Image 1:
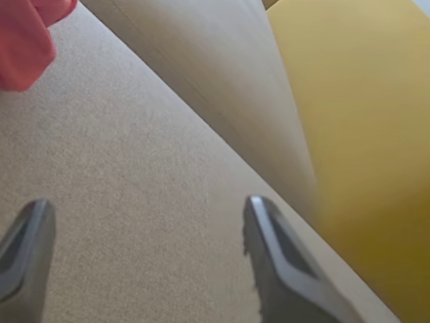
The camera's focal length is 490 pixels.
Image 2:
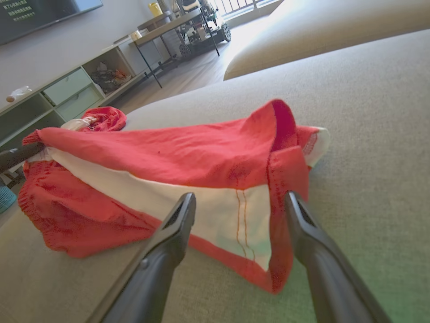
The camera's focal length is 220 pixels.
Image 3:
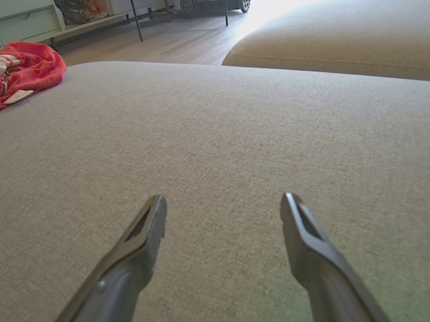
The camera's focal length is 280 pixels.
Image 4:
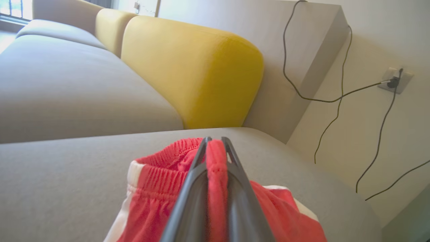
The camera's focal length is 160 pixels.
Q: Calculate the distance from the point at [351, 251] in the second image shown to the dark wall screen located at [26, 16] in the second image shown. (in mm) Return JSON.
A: {"result_mm": 2935}
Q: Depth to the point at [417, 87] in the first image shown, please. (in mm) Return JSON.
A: {"result_mm": 995}
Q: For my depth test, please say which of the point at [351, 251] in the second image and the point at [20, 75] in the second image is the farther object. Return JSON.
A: {"result": "point at [20, 75] in the second image"}
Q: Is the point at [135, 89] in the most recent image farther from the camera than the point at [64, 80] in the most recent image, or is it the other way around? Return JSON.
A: {"result": "point at [135, 89] in the most recent image"}
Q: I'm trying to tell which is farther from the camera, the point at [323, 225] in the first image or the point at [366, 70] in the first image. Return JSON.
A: {"result": "point at [366, 70] in the first image"}
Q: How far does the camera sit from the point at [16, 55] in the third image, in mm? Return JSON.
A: {"result_mm": 393}
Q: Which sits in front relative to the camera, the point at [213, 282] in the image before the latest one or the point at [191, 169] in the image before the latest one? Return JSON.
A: {"result": "point at [213, 282] in the image before the latest one"}
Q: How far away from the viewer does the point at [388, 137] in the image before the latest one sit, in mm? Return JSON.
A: {"result_mm": 187}
